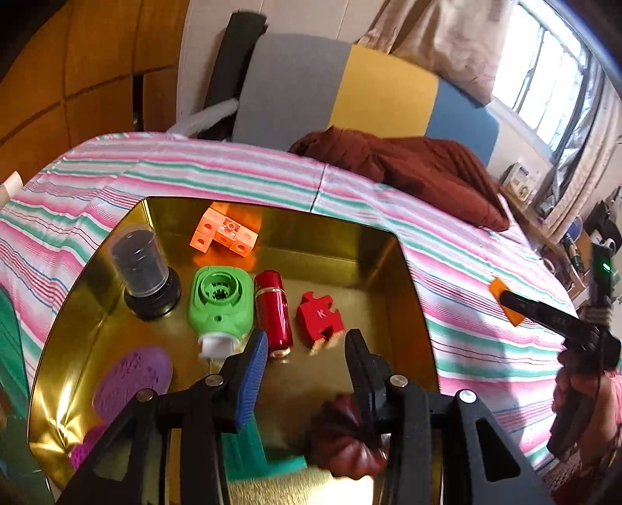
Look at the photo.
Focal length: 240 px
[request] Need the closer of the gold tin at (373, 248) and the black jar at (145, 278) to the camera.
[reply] The black jar is nearer the lens.
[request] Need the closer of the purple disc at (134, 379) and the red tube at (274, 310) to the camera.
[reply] The purple disc is nearer the lens.
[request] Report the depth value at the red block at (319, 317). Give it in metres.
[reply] Its depth is about 0.198 m.
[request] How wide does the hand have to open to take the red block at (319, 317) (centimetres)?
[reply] That'd be about 3.8 cm.
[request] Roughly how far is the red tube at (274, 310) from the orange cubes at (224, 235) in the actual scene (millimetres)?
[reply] About 92 mm apart.
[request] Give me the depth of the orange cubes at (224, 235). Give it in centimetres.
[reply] 22.2 cm or so.
